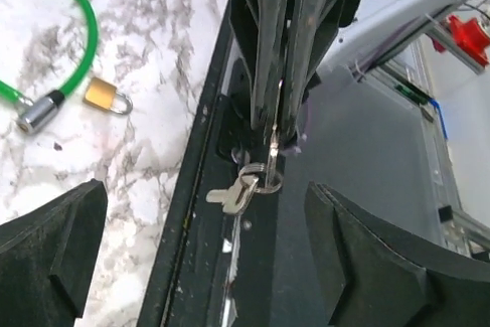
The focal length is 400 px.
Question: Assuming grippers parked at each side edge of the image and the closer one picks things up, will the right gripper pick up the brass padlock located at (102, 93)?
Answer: No.

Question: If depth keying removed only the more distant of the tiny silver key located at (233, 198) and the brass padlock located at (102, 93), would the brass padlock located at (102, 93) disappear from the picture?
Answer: Yes.

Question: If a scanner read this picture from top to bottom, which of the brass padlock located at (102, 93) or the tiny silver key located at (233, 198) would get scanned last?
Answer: The tiny silver key.

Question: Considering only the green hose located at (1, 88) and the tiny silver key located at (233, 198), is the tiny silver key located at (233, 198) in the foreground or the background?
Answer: The foreground.

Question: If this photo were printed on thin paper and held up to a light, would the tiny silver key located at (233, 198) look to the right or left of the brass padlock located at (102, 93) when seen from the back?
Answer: Left.

